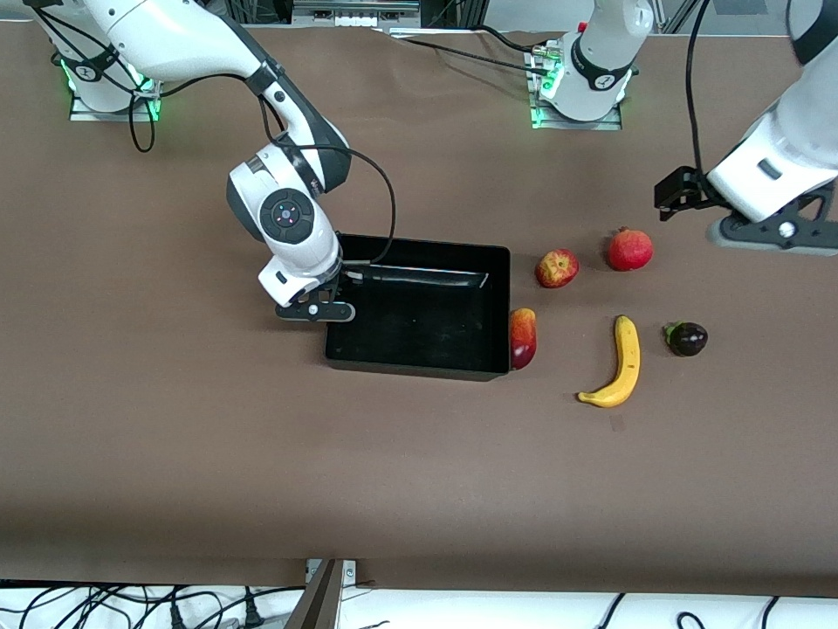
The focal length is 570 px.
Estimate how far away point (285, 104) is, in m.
0.736
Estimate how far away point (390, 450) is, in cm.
103.1
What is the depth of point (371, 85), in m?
1.270
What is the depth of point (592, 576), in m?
0.962
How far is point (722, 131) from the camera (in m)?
1.251
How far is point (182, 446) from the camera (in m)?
1.033
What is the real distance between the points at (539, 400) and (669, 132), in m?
0.687
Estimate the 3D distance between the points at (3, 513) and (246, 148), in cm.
84.0
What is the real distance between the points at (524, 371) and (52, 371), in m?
0.889
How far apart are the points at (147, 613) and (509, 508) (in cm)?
63.2
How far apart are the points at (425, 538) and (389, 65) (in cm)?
98.8
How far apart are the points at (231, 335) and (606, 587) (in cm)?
79.2
